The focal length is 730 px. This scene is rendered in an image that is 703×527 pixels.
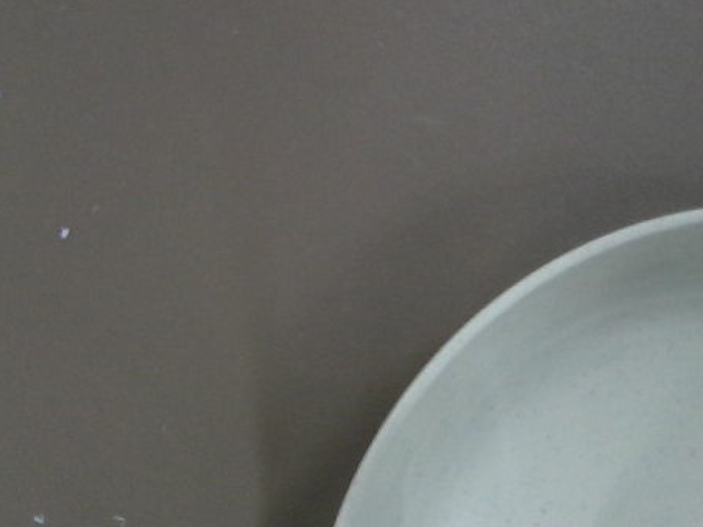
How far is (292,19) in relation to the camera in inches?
7.04

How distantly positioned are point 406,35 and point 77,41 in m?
0.08

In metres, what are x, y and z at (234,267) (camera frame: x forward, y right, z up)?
(0.172, -0.028, -0.001)

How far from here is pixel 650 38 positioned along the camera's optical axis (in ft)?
0.63

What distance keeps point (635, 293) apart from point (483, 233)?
0.125 ft

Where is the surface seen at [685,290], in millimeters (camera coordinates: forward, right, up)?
(176, 80, -7)

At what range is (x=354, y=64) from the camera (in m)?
0.18

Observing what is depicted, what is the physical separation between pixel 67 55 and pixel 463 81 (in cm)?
9.5

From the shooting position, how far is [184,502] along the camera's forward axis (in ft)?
0.54

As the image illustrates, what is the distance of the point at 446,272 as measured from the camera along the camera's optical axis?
17.9cm

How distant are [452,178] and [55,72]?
9.8 cm

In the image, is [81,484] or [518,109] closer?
[81,484]

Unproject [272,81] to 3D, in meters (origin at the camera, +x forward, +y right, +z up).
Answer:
(0.177, -0.019, 0.044)

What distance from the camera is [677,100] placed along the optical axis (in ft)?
0.63

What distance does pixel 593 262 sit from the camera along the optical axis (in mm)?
160

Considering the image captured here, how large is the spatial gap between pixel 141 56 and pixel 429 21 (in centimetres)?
7.1

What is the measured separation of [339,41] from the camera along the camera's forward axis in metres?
0.18

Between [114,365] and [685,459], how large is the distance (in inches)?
5.50

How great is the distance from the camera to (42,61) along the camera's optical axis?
0.558ft
